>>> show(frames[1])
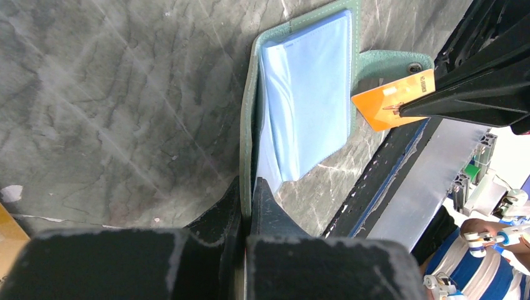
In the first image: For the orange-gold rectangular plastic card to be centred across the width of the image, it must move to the left.
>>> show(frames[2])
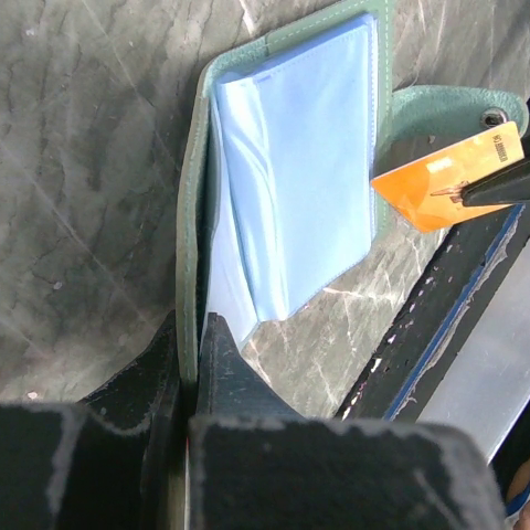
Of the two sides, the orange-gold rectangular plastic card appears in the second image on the right.
